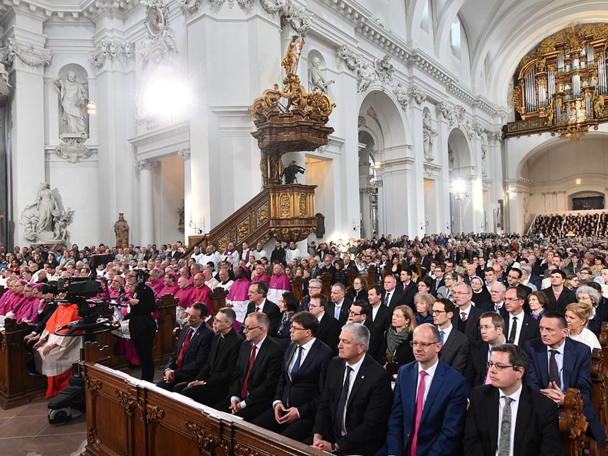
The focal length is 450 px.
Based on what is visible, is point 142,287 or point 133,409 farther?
point 142,287

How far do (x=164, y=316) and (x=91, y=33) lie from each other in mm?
14060

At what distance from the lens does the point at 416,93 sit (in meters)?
19.8

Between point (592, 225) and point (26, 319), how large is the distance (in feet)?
107

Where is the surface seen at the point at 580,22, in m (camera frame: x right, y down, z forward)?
(17.28, -12.83, 27.64)

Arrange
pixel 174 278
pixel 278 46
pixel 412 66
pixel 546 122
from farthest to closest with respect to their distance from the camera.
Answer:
pixel 546 122
pixel 412 66
pixel 278 46
pixel 174 278

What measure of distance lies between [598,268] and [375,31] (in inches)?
499

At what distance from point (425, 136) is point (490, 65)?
10.9m

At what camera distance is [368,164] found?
2479cm

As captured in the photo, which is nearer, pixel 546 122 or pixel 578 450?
pixel 578 450

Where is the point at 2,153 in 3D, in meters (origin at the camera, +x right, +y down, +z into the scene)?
(-11.08, -2.73, 16.65)

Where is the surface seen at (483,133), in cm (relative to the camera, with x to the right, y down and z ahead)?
(1128, -592, 2786)

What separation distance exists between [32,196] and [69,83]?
4330mm

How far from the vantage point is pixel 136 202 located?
52.7 feet

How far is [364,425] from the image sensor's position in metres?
2.76

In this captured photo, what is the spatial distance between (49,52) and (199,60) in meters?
7.12

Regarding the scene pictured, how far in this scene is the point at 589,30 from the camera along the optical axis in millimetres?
27499

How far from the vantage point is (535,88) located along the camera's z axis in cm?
2974

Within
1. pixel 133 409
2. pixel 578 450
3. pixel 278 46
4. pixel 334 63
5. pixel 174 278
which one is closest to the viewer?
pixel 578 450

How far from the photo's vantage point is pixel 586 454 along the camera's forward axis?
299 centimetres

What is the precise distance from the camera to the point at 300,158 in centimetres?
1344

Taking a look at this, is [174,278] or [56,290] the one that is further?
[174,278]

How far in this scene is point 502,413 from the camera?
7.71 feet
